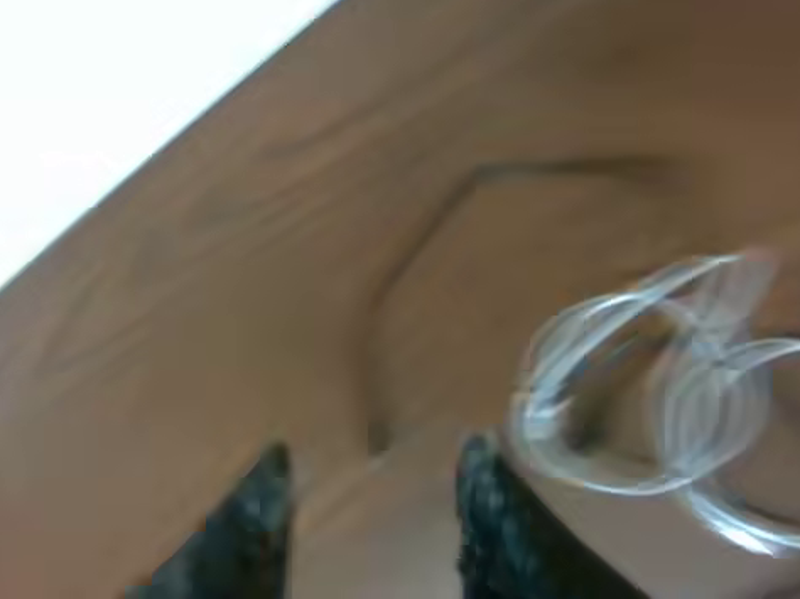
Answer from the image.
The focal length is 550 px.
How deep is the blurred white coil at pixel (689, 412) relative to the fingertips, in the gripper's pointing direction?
17.2 centimeters
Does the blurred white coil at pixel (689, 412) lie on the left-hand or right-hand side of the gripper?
right
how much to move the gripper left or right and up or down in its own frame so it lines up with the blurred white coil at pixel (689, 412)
right 17.6 centimeters / down 11.1 centimeters
